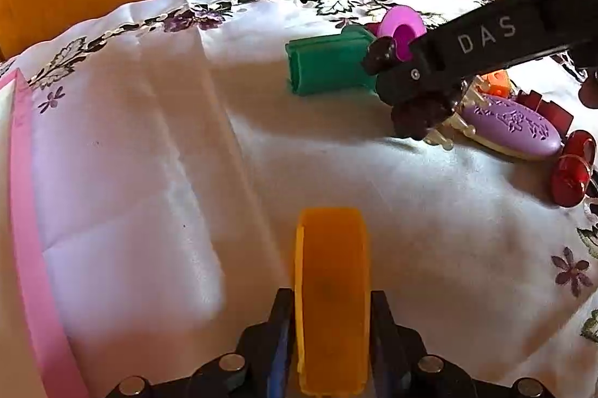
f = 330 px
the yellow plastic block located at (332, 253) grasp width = 0.023 meters
